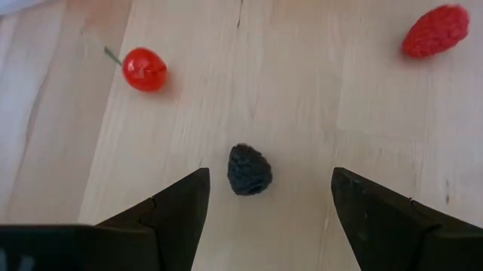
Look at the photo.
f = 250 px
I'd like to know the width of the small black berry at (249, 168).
about 2.2 cm
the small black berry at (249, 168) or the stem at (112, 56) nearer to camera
the small black berry
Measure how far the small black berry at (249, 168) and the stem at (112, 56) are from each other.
about 11.6 cm
